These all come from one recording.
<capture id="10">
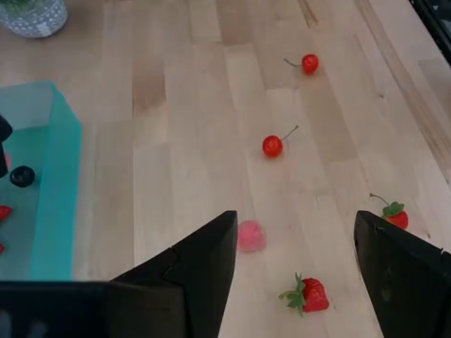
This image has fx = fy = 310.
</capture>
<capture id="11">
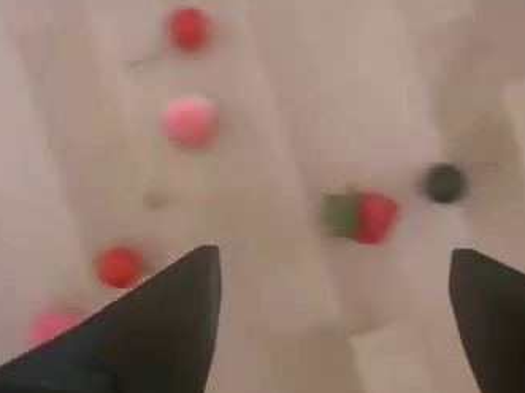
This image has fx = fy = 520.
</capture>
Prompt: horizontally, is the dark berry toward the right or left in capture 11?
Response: right

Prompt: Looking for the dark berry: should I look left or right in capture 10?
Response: left

